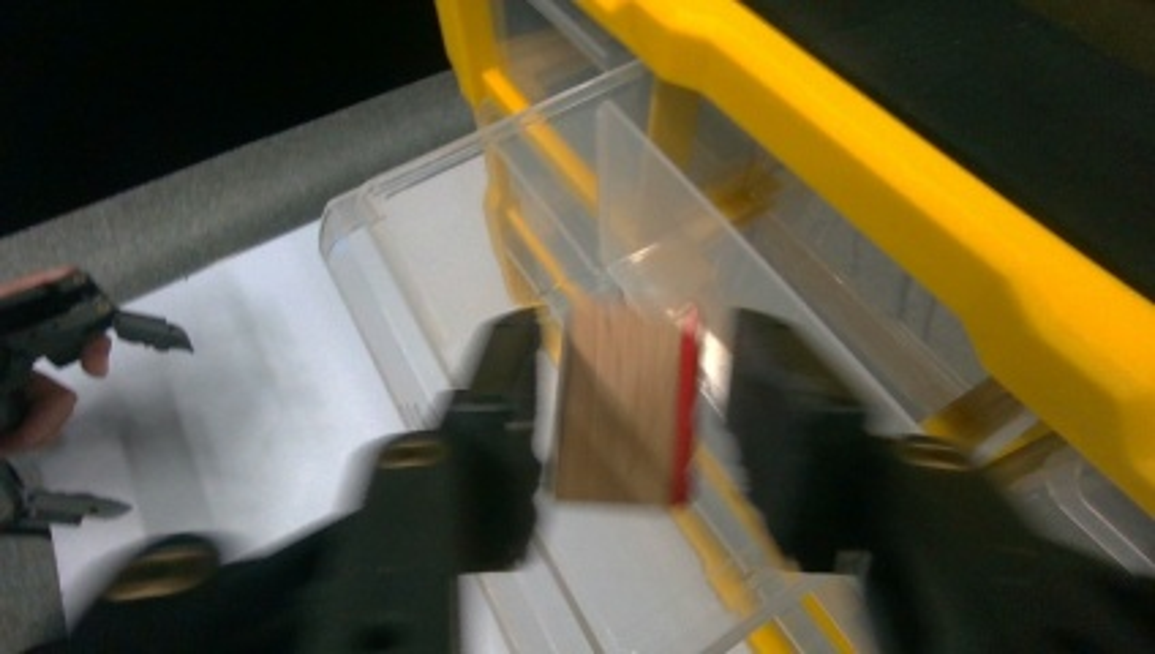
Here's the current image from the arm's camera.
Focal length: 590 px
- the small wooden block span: 0.03 m
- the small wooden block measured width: 0.02 m
